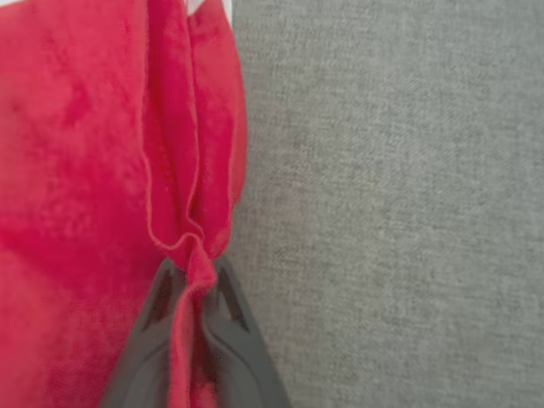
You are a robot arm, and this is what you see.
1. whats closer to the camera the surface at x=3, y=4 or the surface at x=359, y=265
Going with the surface at x=359, y=265.
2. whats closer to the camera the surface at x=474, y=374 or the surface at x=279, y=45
Going with the surface at x=474, y=374.
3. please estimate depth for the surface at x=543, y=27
Its depth is about 0.123m.
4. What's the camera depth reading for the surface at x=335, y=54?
0.116m.
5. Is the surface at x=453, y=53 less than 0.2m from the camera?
yes
